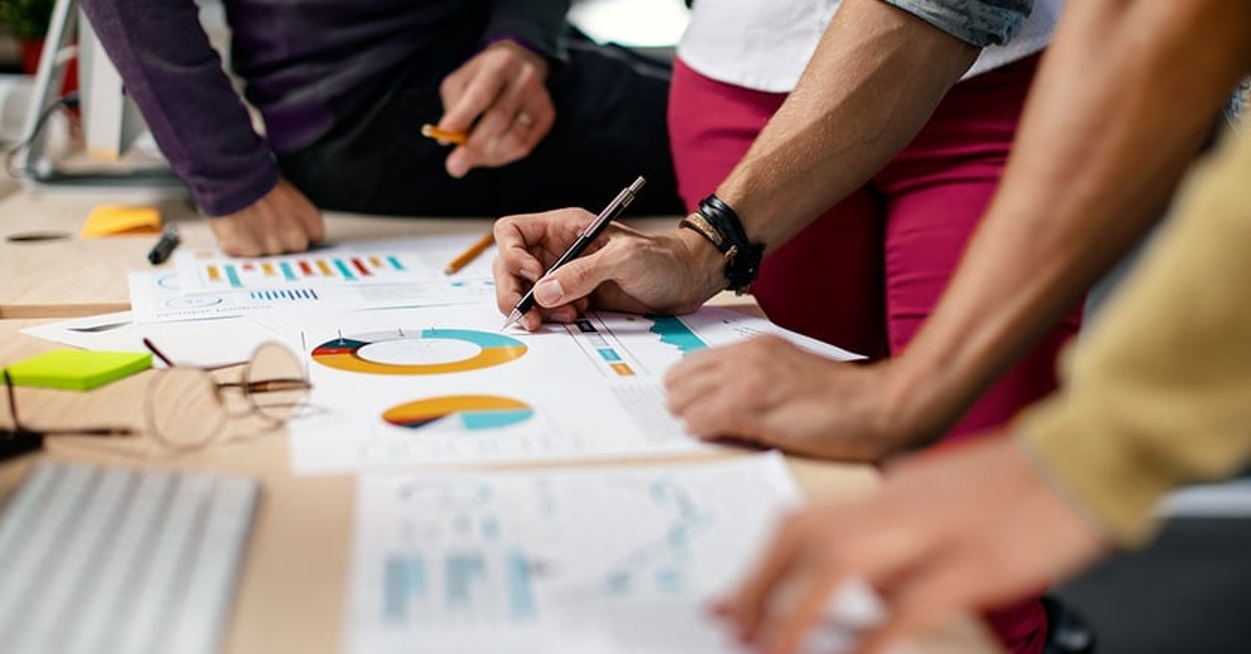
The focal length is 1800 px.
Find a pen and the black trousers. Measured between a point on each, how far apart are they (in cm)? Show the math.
Pen: at (580, 245), depth ~ 110.5 cm
Black trousers: at (541, 181), depth ~ 146.1 cm
Difference in the image plane ~ 7.9 cm
Depth difference = 146.1 - 110.5 = 35.6 cm
Total distance = sqrt(difference in the image plane**2 + depth difference**2) = sqrt(7.9**2 + 35.6**2) = 36.5 cm
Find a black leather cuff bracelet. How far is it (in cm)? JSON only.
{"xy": [727, 242], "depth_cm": 112.0}
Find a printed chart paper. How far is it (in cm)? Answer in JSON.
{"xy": [495, 385], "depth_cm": 97.1}
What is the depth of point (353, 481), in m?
0.855
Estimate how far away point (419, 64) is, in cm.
143.2
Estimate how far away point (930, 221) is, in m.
1.164
